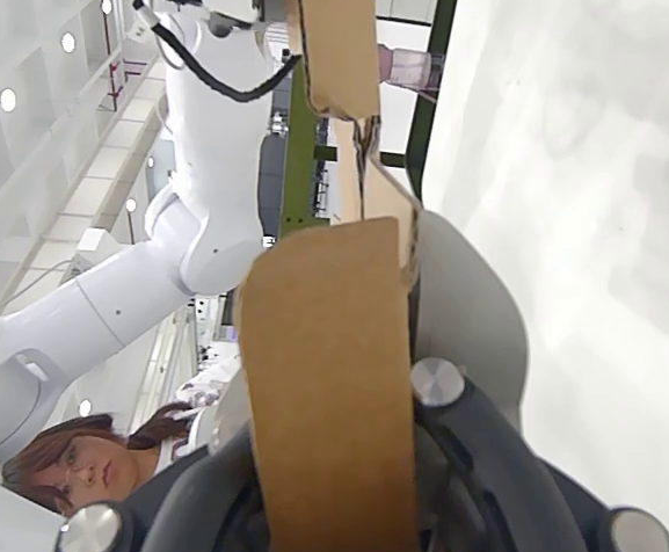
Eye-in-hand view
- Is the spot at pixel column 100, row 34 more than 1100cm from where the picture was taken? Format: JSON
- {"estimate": false}
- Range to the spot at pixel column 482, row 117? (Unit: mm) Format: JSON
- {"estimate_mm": 500}
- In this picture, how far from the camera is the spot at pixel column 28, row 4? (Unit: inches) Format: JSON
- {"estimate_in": 230.2}
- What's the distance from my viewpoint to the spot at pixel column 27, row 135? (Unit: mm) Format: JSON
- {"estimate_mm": 6249}
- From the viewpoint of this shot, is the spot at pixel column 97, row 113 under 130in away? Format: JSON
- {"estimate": false}
